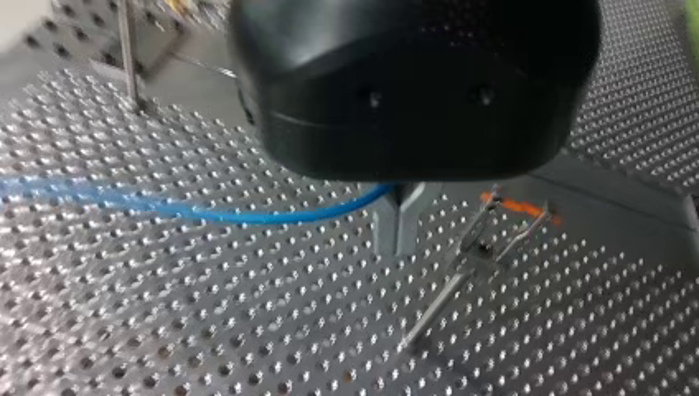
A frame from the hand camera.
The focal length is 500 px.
1. How far does the camera sit from the point at (134, 76)?
0.422 m.
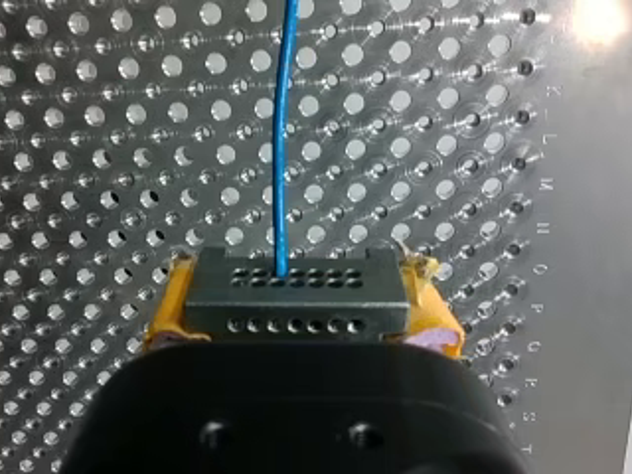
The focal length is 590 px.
2. How far does the camera sit from the holed table seen at (26, 149)?
0.284 m.
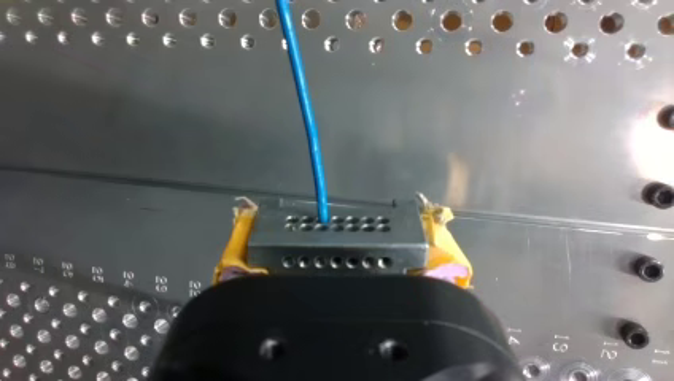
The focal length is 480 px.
3. How far does the camera sit from the connector seen at (334, 251)?
0.112 m.
